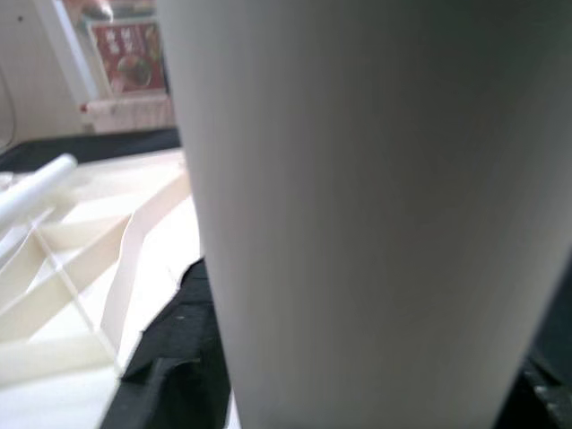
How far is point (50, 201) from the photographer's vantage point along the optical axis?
43.8 centimetres

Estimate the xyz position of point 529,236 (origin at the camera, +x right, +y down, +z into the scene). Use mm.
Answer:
(31, 3, 46)

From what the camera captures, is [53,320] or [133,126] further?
[133,126]

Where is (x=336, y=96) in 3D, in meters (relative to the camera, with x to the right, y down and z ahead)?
(0.005, -0.013, 0.039)

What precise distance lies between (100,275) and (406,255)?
0.340 metres

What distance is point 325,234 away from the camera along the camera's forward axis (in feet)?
0.150

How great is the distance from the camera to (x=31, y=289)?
298 mm

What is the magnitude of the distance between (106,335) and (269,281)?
0.845 ft

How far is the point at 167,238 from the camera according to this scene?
37.4 centimetres

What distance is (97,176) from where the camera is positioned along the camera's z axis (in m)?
0.476

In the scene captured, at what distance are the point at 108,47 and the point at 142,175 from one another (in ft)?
2.166

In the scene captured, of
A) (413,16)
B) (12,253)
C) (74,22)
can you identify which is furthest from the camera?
(74,22)

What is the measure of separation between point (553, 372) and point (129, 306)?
0.296 meters

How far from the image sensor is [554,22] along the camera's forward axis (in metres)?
0.035

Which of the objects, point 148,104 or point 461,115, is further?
point 148,104

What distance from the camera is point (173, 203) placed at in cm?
43.3

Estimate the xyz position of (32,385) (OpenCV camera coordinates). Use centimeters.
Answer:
(-16.6, 11.2, 23.9)

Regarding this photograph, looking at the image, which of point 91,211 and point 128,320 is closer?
point 128,320

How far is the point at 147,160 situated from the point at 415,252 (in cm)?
50.4

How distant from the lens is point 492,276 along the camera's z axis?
0.156ft

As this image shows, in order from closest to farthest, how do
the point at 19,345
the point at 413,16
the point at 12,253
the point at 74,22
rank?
1. the point at 413,16
2. the point at 19,345
3. the point at 12,253
4. the point at 74,22

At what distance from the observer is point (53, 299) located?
300 mm
